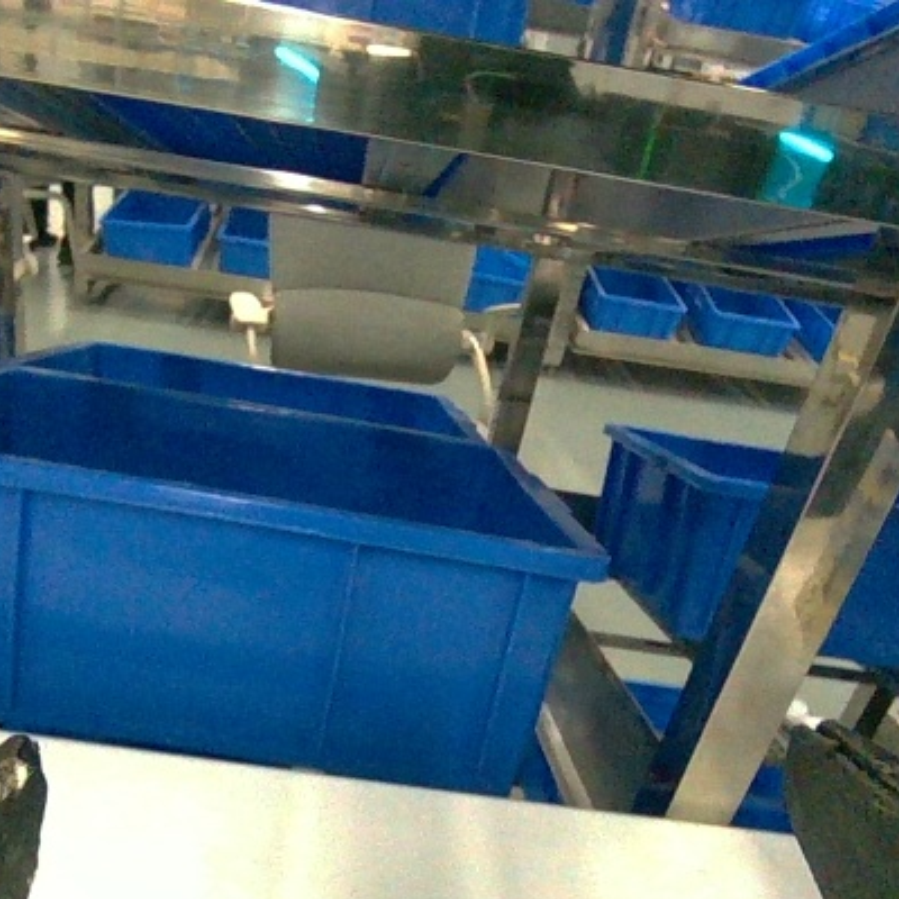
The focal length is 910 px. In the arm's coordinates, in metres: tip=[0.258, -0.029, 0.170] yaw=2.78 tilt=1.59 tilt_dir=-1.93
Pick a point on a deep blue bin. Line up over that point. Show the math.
Deep blue bin: pixel (73, 556)
Going straight down, the gripper lands: below the picture
Error right in the picture ≈ -0.132 m
Error up in the picture ≈ 0.366 m
Picture right, in the arm's axes = (cos(yaw), sin(yaw)) = (cos(2.78), sin(2.78)) = (-0.935, 0.354)
Picture up, in the arm's axes = (-sin(yaw), cos(yaw)) = (-0.354, -0.935)
Move = error right · picture right + error up · picture up = -0.132 · (-0.935, 0.354) + 0.366 · (-0.354, -0.935) = (-0.006, -0.389) m
New position = tip + move = (0.258, -0.029) + (-0.006, -0.389) = (0.252, -0.418) m
Distance to move = √((-0.006)² + (-0.389)²) = 0.389 m
Lined up before moving (within 0.02 m)? 0.389 ≥ 0.02, so no
